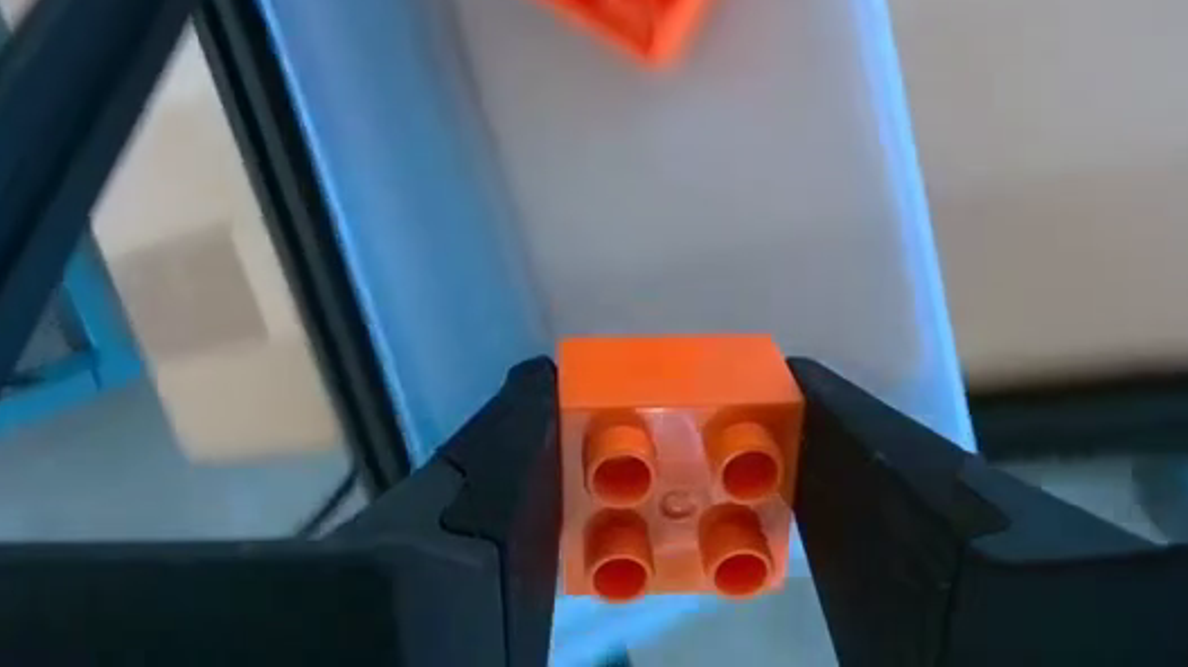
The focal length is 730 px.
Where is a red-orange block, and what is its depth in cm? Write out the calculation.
Pixel: (677, 404)
Edge pixels: (679, 339), (683, 591)
Size in the image = √((683 - 679)² + (591 - 339)²) = 252 px
Real size ≈ 3.3 cm
Distance from the camera = focal length · real size / size in the image = 730 · 3.3 / 252 = 9.6 cm
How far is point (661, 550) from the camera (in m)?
0.096
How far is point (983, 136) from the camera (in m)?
0.188
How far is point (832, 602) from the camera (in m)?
0.082
